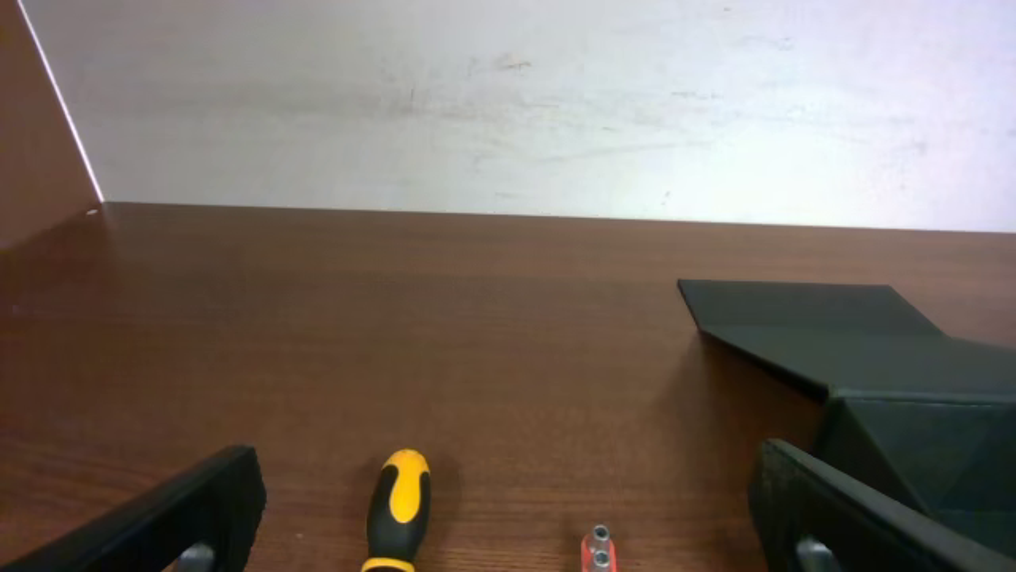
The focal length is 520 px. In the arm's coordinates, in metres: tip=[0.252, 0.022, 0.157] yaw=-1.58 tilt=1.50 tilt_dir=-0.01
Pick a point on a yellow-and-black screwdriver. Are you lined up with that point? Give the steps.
Yellow-and-black screwdriver: pixel (400, 501)
Where the gripper would land if it went straight down: below the picture
Offset right in the picture ≈ -0.050 m
Offset up in the picture ≈ 0.096 m
Picture right, in the arm's axes = (cos(yaw), sin(yaw)) = (cos(-1.58), sin(-1.58)) = (-0.009, -1.000)
Picture up, in the arm's axes = (-sin(yaw), cos(yaw)) = (1.000, -0.009)
Move = offset right × picture right + offset up × picture up = -0.050 × (-0.009, -1.000) + 0.096 × (1.000, -0.009) = (0.096, 0.049) m
Target = tip + move = (0.252, 0.022) + (0.096, 0.049) = (0.348, 0.071) m
Length of the move = √(0.096² + 0.049²) = 0.108 m
Lined up (within 0.02 m)? 0.108 ≥ 0.02, so no
